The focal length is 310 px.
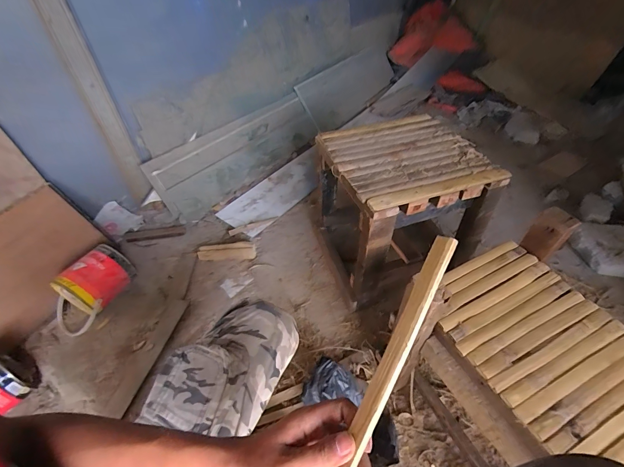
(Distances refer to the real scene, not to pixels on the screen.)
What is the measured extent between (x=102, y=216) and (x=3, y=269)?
12.64 inches

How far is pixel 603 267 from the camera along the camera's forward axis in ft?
3.283

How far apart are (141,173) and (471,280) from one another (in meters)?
1.114

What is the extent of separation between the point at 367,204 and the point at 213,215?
75.2cm

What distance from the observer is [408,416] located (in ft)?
2.400

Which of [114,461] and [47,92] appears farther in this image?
[47,92]

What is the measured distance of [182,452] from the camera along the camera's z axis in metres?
0.300

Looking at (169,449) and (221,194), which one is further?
(221,194)

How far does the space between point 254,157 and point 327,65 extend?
0.785m

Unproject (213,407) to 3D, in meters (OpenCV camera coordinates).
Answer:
(-0.145, 0.257, 0.453)

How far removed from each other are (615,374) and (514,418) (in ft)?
0.588

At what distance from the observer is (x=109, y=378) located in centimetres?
81.0

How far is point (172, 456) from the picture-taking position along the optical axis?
300 millimetres

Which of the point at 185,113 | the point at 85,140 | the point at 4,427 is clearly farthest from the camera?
the point at 185,113

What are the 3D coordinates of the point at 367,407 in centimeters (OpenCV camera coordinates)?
(4.8, 15.0, 26.5)

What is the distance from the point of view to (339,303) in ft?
3.124

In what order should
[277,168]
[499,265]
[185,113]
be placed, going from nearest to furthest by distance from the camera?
[499,265]
[185,113]
[277,168]

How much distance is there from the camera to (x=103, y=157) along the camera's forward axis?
41.35 inches

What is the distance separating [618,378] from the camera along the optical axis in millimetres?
475

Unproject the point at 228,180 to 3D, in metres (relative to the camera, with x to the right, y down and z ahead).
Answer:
(-0.349, -0.220, 1.286)

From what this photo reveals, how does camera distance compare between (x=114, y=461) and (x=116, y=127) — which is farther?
(x=116, y=127)

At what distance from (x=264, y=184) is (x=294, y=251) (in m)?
0.415

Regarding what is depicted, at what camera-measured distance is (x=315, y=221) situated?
3.783ft
